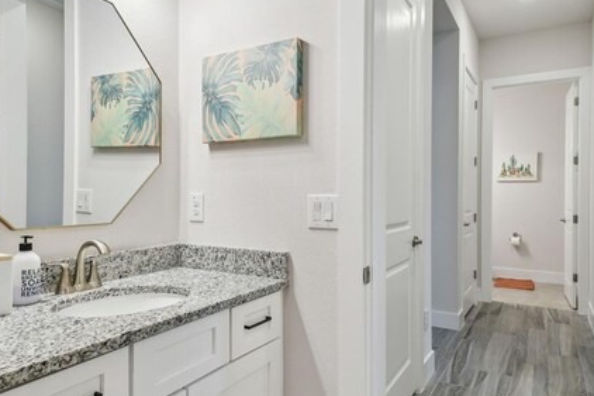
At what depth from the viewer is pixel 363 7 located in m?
1.42

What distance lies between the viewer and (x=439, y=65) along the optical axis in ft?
12.2

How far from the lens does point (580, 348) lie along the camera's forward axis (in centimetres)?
334

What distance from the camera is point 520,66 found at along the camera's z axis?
4.56m

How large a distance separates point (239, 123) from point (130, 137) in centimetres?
42

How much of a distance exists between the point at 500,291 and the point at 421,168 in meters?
3.34

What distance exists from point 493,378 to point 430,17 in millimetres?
2256

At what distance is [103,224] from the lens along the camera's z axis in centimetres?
155

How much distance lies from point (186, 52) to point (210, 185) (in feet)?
1.85

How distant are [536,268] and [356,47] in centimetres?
540

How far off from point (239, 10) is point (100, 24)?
0.51 m

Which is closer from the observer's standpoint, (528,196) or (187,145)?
(187,145)

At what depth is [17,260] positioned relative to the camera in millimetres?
1197

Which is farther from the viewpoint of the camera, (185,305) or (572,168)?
(572,168)

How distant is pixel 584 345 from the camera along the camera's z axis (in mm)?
3409

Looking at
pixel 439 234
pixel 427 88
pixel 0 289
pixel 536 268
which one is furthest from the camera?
pixel 536 268

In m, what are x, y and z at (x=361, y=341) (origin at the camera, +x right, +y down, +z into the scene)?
(0.20, 0.46, 1.43)

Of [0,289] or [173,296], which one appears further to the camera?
[173,296]

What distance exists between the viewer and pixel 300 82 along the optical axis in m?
1.53

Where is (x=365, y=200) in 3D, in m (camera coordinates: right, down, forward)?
(0.21, 0.01, 1.43)

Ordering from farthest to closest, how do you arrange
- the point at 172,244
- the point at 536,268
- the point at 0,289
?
the point at 536,268 → the point at 172,244 → the point at 0,289

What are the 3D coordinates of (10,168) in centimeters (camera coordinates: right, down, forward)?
(-85, -9, 128)

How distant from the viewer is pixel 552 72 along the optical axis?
437 centimetres
